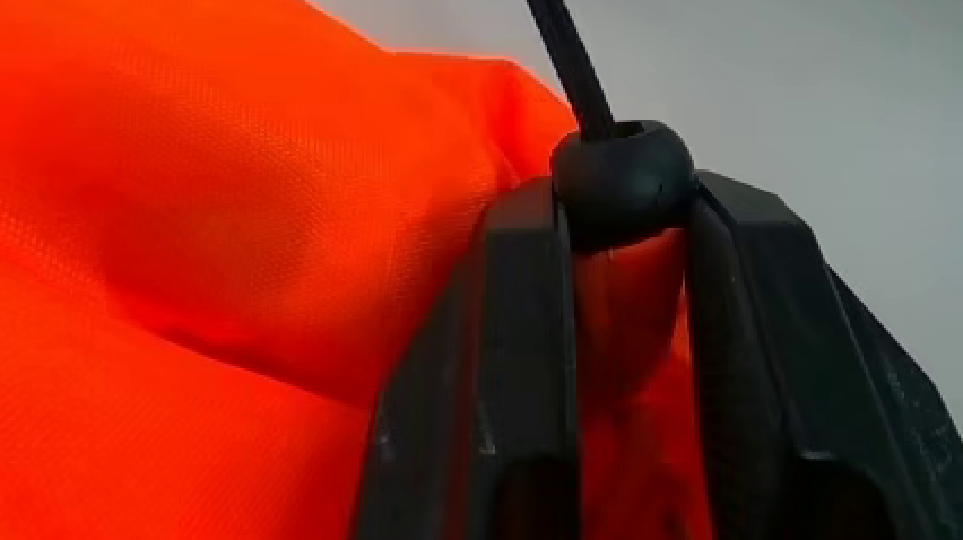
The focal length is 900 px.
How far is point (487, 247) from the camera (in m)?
0.079
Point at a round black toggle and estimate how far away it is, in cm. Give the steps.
Pixel: (627, 184)
Edges: (560, 198), (692, 168)
Span in the image = sqrt((692 - 560)**2 + (198 - 168)**2) = 135 px
Real span ~ 1.4 cm
Distance = focal length * real span / span in the image = 900 * 1.4 / 135 = 9.3 cm
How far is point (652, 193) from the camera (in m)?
0.088
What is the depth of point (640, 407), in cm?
9.3
